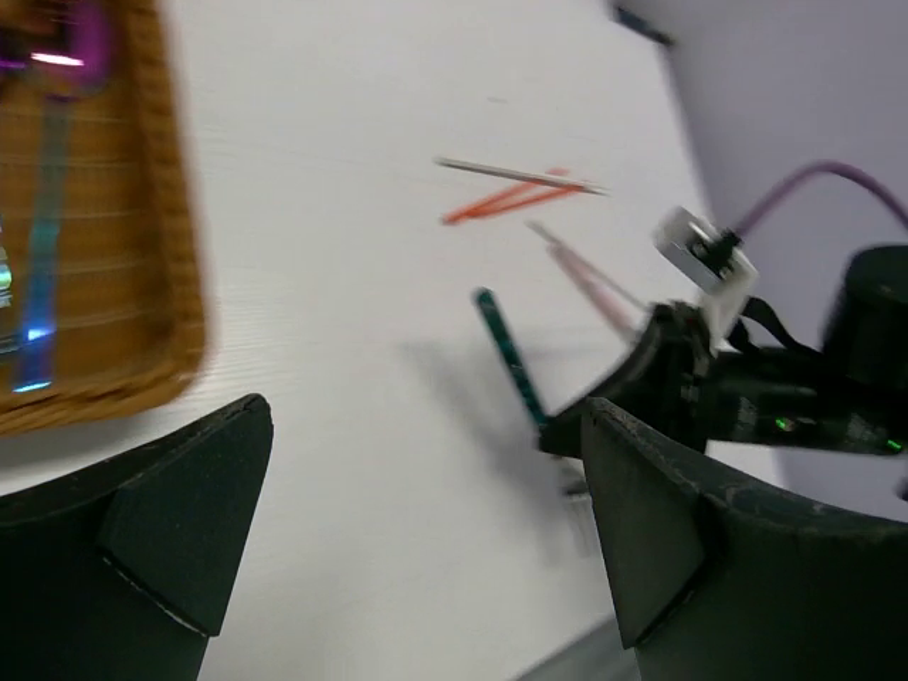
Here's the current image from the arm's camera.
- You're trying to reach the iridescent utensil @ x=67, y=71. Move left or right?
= left
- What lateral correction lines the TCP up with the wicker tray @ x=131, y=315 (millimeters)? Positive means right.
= -157
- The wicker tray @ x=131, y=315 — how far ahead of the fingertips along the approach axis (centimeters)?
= 11.1
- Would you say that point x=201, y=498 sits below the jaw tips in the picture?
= yes
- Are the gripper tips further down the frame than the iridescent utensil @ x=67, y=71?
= yes
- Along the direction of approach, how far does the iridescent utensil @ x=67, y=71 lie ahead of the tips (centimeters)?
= 20.3
